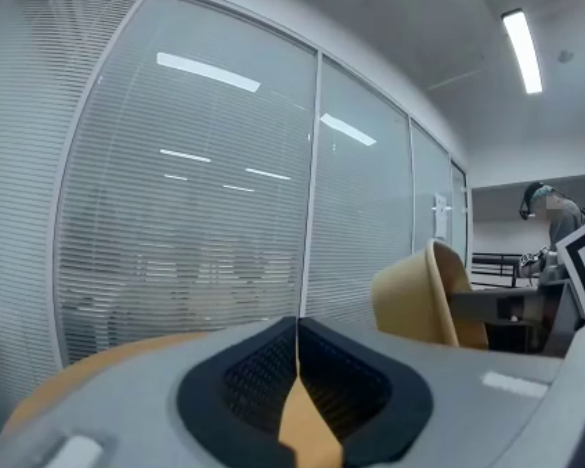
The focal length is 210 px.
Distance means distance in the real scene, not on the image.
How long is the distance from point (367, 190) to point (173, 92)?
123.3cm

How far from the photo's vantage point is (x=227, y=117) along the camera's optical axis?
85.0cm

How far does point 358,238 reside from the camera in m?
1.287

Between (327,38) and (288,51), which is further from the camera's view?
(327,38)

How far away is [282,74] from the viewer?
0.986m

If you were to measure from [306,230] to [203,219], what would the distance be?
506 mm

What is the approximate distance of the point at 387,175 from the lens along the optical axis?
146.4 cm

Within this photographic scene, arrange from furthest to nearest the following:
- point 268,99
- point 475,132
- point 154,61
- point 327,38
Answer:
1. point 475,132
2. point 327,38
3. point 268,99
4. point 154,61

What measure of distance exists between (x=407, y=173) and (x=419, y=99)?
46.83 inches

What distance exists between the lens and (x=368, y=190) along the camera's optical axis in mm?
1337

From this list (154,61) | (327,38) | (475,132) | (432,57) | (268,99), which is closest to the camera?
(154,61)

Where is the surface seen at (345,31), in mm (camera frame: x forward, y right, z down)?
(1272, 442, -1707)

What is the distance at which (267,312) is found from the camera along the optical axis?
98.2 cm

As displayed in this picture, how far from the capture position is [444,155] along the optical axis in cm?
219.4

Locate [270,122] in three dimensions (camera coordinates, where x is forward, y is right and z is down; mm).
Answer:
(960, -114, -560)

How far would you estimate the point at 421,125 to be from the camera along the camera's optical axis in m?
1.823

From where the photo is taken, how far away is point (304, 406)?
434mm

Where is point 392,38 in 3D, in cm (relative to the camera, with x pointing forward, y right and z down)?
(163.8, 113.1, -220.0)

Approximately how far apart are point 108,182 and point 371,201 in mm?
1431

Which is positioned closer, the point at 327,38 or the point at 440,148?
the point at 327,38

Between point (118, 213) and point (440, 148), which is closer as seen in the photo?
point (118, 213)

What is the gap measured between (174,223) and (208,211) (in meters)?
0.143

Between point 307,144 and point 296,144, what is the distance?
0.073m
